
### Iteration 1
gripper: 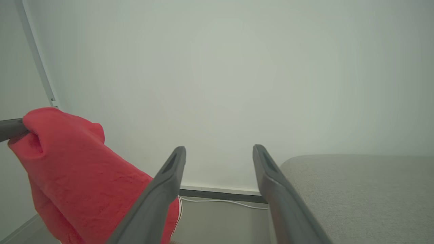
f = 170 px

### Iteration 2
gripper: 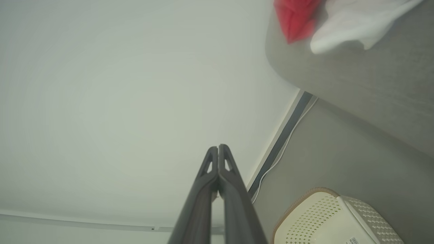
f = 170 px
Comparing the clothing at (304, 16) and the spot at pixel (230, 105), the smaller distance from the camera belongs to the clothing at (304, 16).
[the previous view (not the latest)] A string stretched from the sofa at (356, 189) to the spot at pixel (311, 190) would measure 8.3 centimetres.
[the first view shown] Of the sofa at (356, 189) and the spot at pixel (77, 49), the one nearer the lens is the sofa at (356, 189).
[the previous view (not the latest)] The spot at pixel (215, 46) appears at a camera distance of 54.5 centimetres.
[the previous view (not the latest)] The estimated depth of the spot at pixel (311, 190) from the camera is 35.3 centimetres.
